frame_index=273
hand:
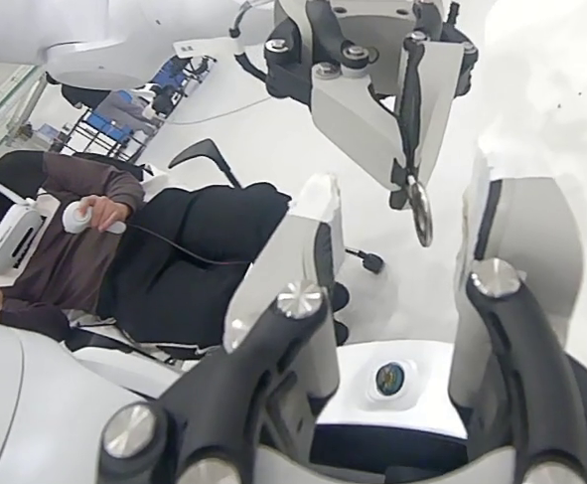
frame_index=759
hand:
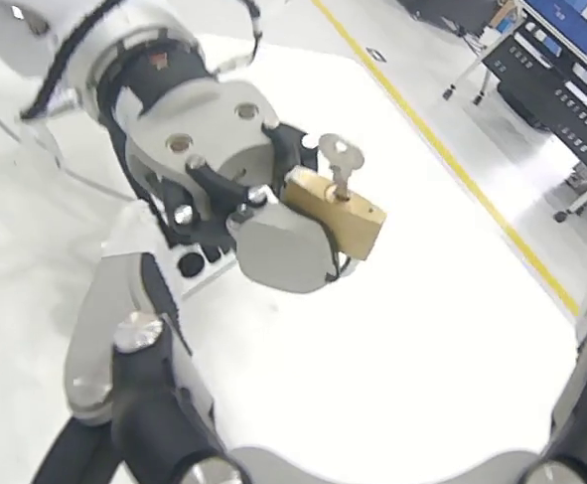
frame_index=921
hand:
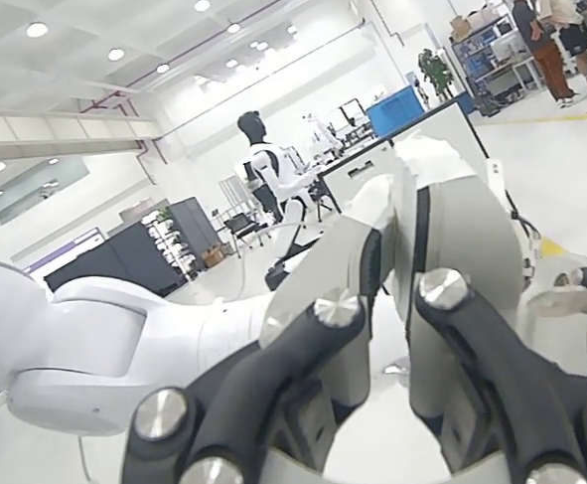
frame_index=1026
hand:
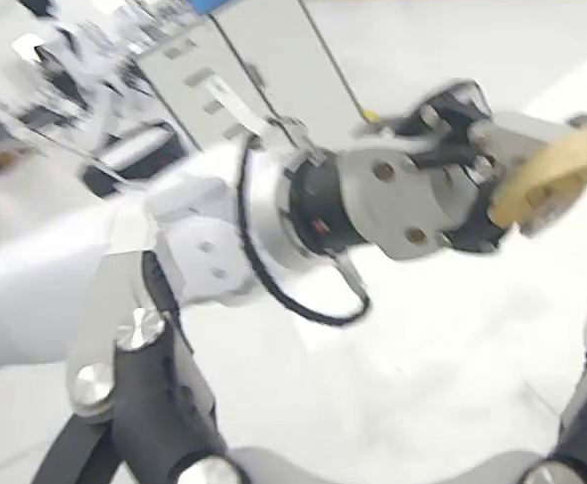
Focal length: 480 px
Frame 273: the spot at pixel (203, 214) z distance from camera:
1.3 m.
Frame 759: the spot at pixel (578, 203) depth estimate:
2.4 m.
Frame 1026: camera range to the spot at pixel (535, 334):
0.4 m.
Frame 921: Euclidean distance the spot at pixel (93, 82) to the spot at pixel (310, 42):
2.8 m.
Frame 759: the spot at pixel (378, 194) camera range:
0.5 m.
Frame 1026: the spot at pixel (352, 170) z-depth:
0.2 m.
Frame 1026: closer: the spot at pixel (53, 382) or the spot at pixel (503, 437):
The spot at pixel (503, 437).
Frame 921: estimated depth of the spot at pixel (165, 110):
6.4 m.
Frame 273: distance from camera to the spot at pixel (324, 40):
0.2 m.
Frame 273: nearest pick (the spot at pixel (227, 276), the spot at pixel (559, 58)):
The spot at pixel (559, 58).
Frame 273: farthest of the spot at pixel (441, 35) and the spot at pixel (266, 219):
The spot at pixel (266, 219).
